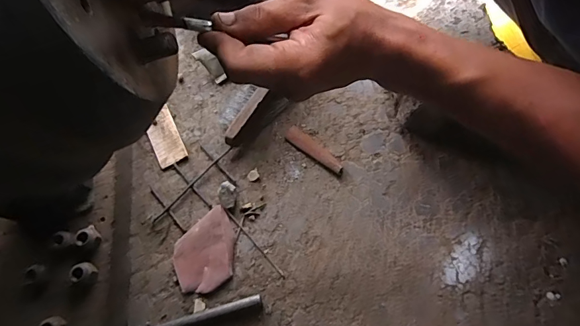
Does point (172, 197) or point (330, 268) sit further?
point (172, 197)

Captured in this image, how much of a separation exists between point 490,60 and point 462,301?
0.343 m

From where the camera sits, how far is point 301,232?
0.558m

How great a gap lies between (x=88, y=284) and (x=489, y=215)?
20.29 inches

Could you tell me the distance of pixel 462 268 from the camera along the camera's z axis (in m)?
0.512

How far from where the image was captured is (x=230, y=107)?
61.5cm

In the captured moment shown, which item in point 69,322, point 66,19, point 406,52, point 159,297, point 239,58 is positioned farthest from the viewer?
point 159,297

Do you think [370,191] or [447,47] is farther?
[370,191]

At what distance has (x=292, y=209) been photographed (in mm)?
571

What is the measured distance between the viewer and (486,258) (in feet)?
1.675

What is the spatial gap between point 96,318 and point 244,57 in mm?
396

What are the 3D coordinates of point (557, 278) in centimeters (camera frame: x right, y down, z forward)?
(33.6, 14.5, 48.7)

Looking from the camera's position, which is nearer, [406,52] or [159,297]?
[406,52]

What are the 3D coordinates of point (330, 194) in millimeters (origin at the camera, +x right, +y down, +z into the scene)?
(58, 45, 572)

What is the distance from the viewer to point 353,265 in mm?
534

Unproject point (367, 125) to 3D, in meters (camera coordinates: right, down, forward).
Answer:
(0.119, -0.058, 0.600)

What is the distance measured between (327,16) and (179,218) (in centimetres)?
41.2

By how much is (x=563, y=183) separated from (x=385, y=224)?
243 mm

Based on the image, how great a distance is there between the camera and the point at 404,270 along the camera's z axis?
52.3 cm

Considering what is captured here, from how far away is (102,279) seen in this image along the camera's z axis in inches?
19.92

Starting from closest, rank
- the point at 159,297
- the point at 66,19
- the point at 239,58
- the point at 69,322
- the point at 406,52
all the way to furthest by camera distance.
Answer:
the point at 66,19 → the point at 239,58 → the point at 406,52 → the point at 69,322 → the point at 159,297

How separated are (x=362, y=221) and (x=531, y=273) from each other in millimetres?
223

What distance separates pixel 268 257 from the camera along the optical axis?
21.66 inches
